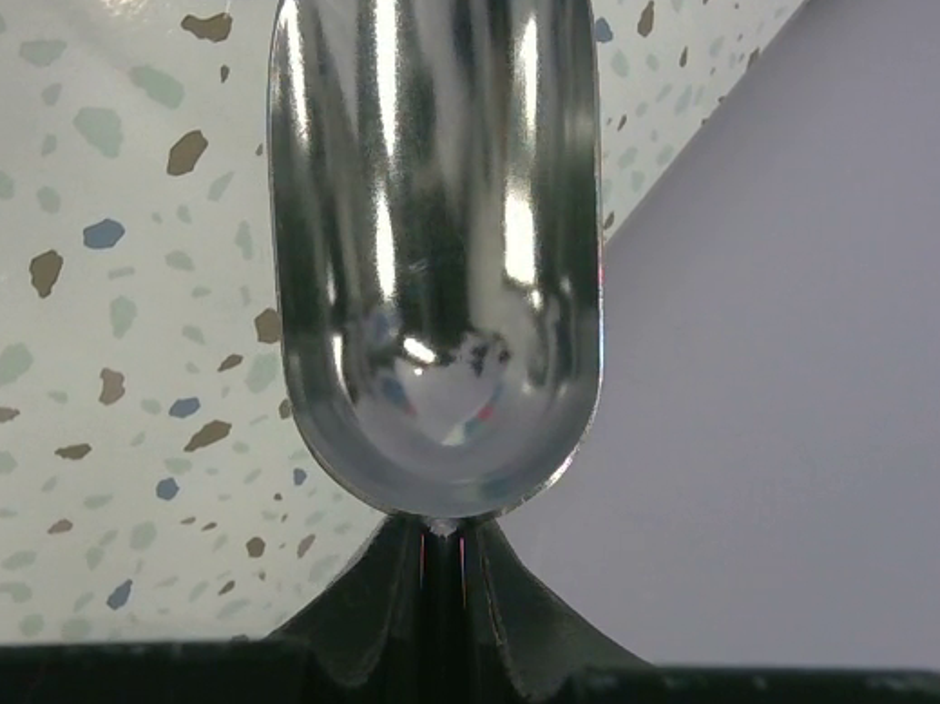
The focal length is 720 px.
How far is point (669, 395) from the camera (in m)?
0.517
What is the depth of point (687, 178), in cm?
55.9
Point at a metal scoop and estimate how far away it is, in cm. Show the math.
Pixel: (437, 120)
Opposite edges: (276, 252), (600, 252)
Apparent size = 600 − 276 = 324 px
Physical size ≈ 5.9 cm
Depth = focal length × physical size ÷ apparent size = 720 × 5.9 ÷ 324 = 13.1 cm
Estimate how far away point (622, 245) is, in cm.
56.3
